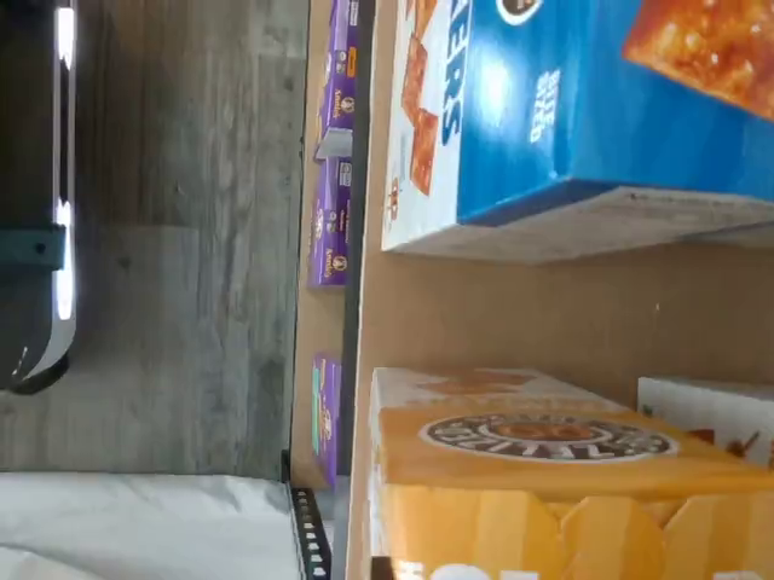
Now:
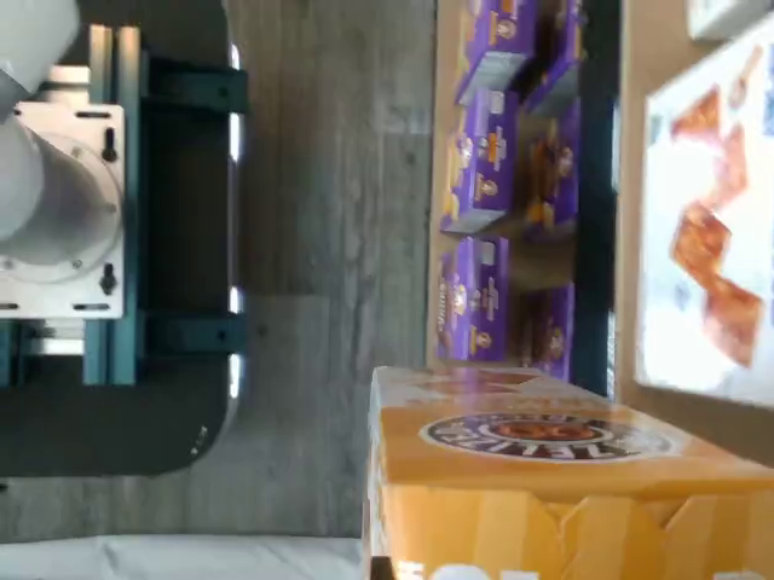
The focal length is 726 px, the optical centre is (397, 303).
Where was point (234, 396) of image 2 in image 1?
[64, 318]
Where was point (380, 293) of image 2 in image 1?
[254, 225]
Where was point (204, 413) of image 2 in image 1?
[27, 335]
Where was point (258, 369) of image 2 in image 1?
[121, 302]
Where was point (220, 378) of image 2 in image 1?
[42, 296]
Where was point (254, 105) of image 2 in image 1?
[118, 20]
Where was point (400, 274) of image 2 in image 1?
[276, 206]
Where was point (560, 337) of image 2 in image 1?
hidden
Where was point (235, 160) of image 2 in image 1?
[65, 57]
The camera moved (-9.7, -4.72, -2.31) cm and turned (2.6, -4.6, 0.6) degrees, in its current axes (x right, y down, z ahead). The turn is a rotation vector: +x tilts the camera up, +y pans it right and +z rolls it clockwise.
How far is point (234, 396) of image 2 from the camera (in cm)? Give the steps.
Match in image 1: (64, 318)
Lens distortion: small
With the camera's turn undone = (64, 318) rotated by (-2.6, 4.6, -0.6) degrees = (132, 353)
Shift in x = 132 - 234 = -102 px
Pixels from centre = 132 - 397 = -265 px
Depth = (focal length * move right - pixels from centre * move ahead) / shift = (726 * (-9.7) - (-265) * (-2.31)) / (-102) = (-7042.2 - 612.15) / (-102) = -7654.35 / (-102) = 75.0 cm
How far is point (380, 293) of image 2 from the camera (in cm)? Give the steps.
Match in image 1: (254, 225)
Lens distortion: small
With the camera's turn undone = (254, 225) rotated by (-2.6, 4.6, -0.6) degrees = (314, 260)
Shift in x = 314 - 380 = -66 px
Pixels from centre = 314 - 397 = -83 px
Depth = (focal length * move right - pixels from centre * move ahead) / shift = (726 * (-9.7) - (-83) * (-2.31)) / (-66) = (-7042.2 - 191.73) / (-66) = -7233.93 / (-66) = 109.6 cm
